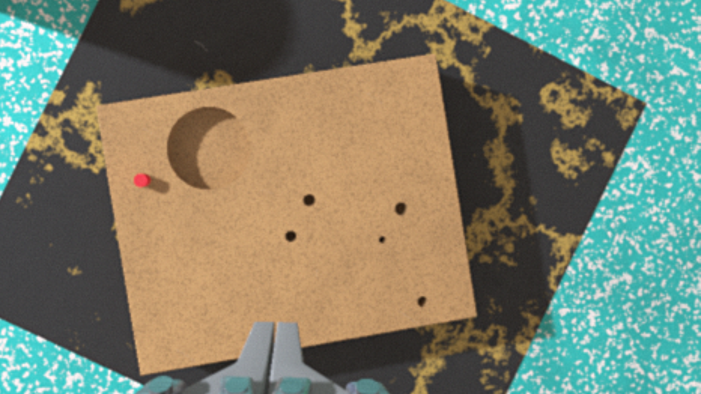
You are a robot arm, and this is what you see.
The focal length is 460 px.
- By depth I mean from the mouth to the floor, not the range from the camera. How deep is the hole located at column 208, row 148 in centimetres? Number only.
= 0.9
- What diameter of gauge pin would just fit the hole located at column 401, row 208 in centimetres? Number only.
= 0.8
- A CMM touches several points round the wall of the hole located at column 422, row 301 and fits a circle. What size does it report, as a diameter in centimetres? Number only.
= 0.6
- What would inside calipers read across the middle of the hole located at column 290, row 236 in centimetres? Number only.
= 0.7
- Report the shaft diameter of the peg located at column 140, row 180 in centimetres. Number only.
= 0.7
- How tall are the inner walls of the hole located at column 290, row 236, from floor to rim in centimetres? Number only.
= 1.0
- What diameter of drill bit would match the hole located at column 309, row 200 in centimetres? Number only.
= 0.7
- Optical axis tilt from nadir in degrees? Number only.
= 7
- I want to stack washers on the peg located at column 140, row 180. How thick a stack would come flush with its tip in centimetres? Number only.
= 0.6
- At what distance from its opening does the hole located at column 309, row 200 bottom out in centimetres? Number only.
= 1.0
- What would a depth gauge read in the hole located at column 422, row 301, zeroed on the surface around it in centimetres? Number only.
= 0.7
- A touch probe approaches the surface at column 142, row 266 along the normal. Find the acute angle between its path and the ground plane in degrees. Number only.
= 90
